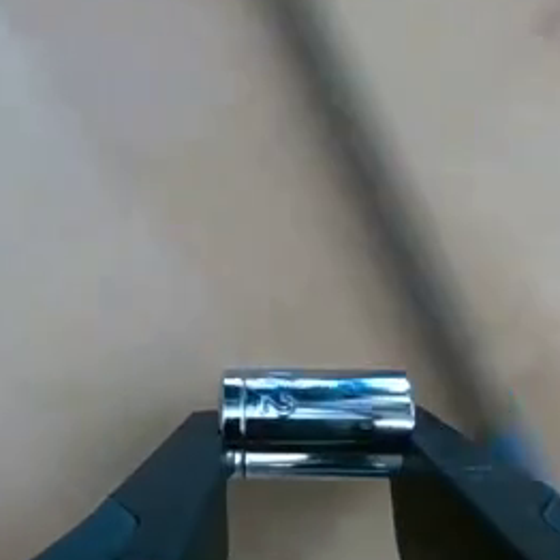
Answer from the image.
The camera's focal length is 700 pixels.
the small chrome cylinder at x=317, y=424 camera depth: 9.6 centimetres
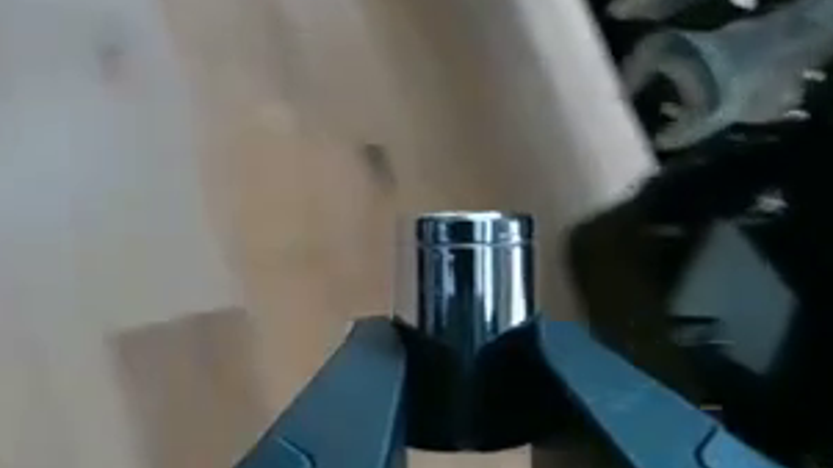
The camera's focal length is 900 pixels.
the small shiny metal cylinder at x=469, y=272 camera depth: 10.0 centimetres
